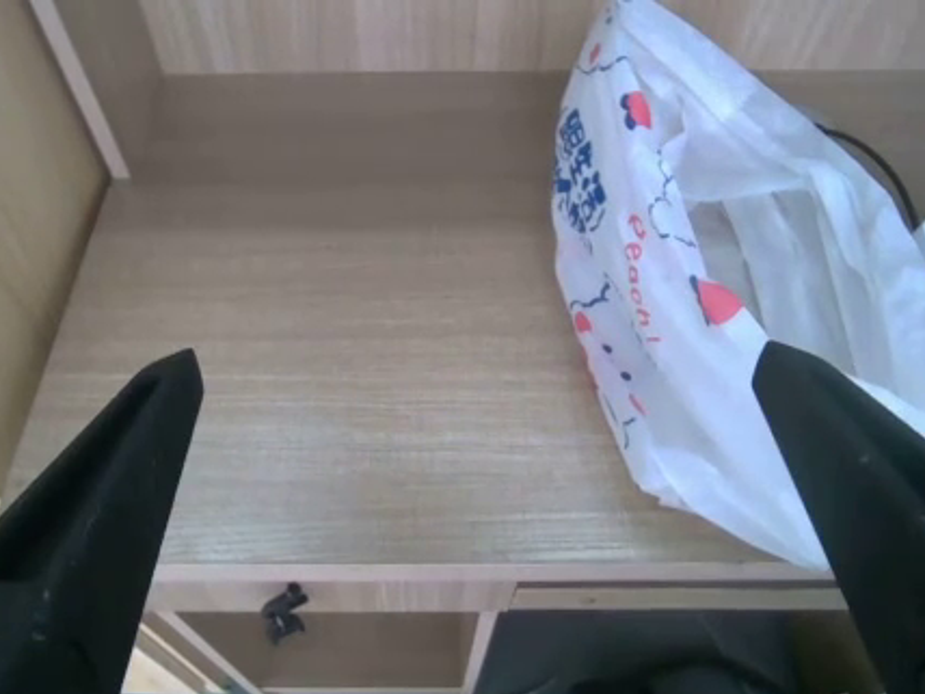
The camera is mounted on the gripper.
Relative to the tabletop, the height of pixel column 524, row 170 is 0 millimetres.
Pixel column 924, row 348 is 71 millimetres above the tabletop.
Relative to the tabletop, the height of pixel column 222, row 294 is 0 millimetres.
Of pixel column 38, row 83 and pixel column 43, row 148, pixel column 43, row 148 is lower.
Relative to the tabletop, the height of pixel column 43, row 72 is 96 millimetres.
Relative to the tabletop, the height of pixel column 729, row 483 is 47 millimetres.
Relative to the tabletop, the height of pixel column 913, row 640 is 299 millimetres.
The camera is 386 millimetres above the tabletop.
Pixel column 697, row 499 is 32 millimetres above the tabletop.
